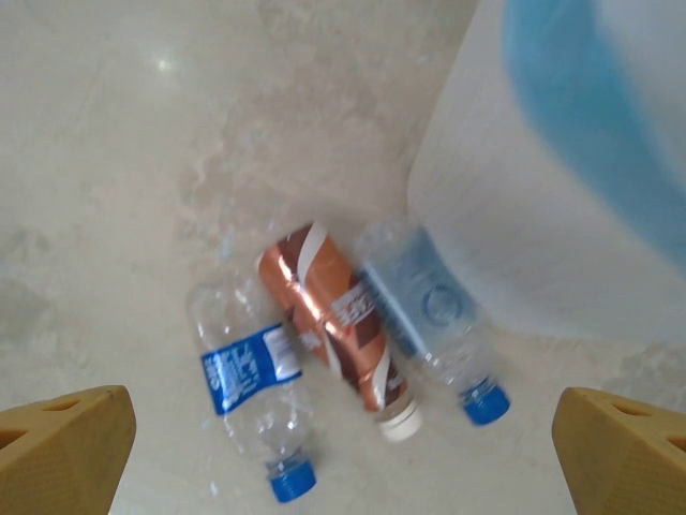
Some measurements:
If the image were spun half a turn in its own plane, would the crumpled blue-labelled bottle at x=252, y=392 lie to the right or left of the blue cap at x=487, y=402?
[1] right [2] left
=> 1
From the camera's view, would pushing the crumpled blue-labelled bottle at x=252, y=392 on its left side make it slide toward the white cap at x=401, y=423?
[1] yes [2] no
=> 1
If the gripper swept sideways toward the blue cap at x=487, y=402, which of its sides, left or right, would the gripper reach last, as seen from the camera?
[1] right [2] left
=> 1
